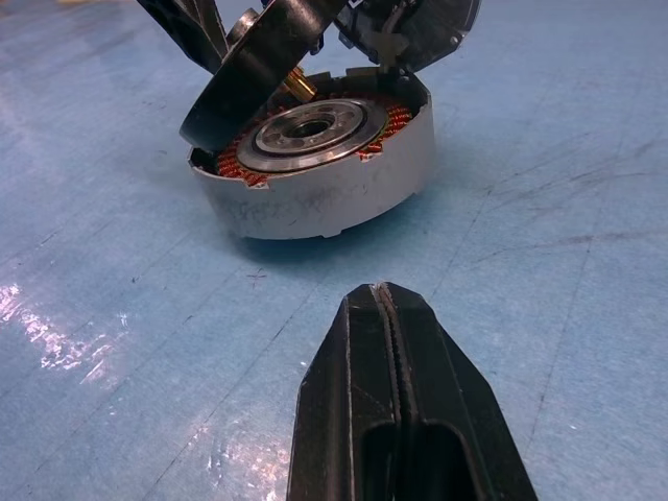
estimated depth of the motor housing at (334, 192) (cm)	13.5
point (255, 419) camera range (cm)	11.7
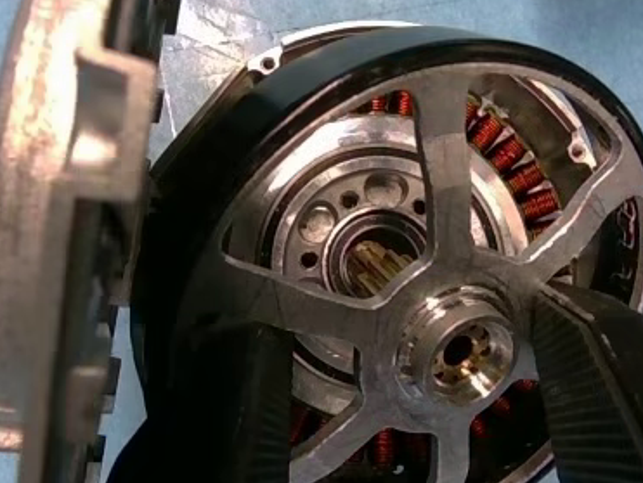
estimated depth of point (614, 154) (cm)	10.5
the spoked rotor at (454, 333) camera range (cm)	9.3
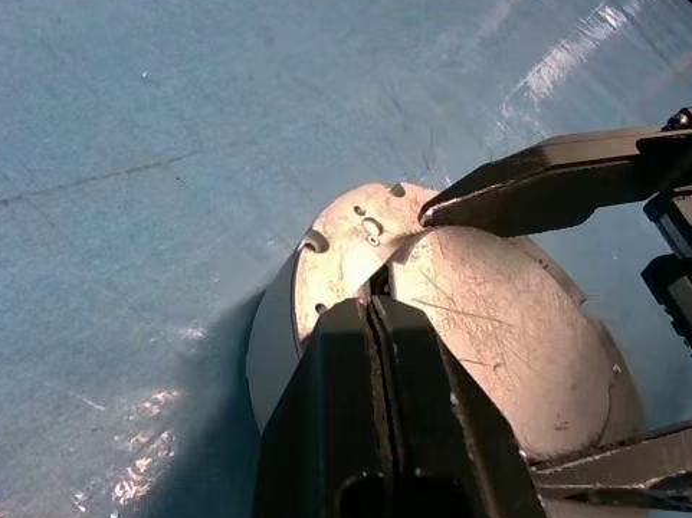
estimated depth of point (130, 380) (cm)	12.7
point (446, 17) camera range (cm)	32.5
